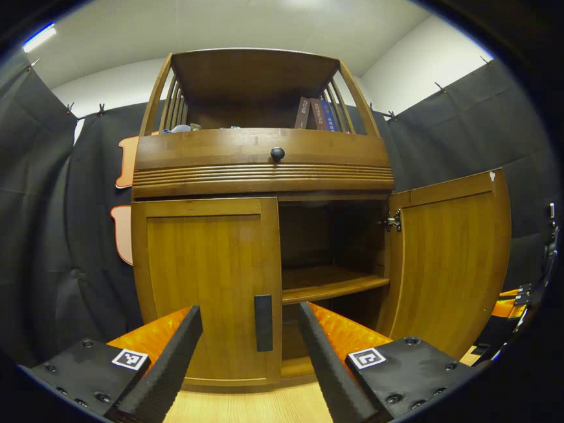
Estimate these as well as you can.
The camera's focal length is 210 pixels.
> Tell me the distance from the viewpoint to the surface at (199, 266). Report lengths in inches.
13.1 in.
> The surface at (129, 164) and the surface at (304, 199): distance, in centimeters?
86.2 cm.
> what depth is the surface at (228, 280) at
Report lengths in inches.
13.5 in.
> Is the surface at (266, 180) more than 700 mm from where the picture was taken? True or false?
False.
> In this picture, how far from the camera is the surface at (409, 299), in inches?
13.5 in.
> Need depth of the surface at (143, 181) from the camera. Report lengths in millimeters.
319 mm.
